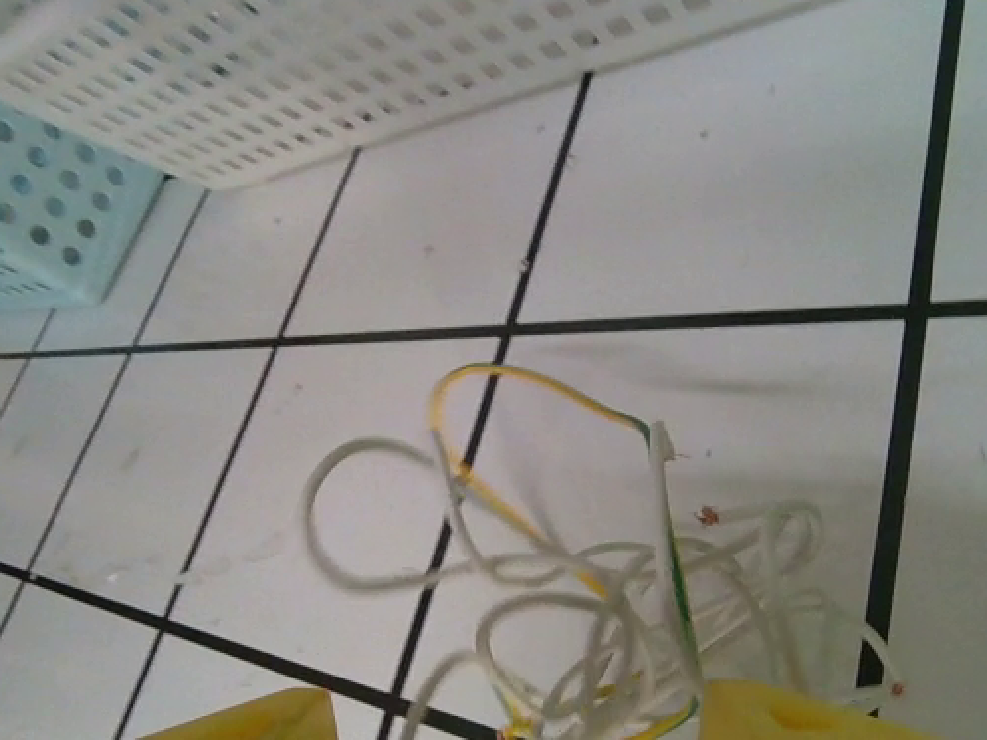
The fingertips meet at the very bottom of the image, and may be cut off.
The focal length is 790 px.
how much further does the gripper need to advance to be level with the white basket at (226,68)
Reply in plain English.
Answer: Along the gripper's pointing direction, the white basket at (226,68) lies ahead of the fingertips by 19.8 centimeters.
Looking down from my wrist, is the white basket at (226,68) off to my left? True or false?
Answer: true
